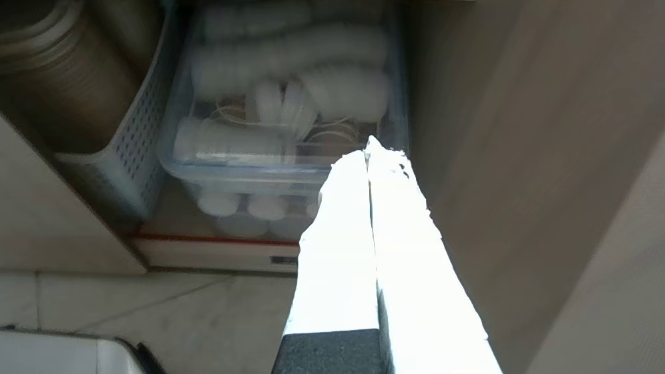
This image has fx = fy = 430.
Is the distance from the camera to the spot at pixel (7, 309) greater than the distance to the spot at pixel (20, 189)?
Yes.
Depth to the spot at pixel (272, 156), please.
Roughly 20.0 in from the viewpoint.
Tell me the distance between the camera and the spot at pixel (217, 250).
About 25.7 in.
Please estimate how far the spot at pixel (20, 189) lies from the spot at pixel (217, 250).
About 10.8 in apart.
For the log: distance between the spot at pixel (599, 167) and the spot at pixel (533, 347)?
About 5.0 in, straight-line.
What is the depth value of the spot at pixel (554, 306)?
Approximately 9.1 in.
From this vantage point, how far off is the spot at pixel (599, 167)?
Roughly 7.3 in from the viewpoint.
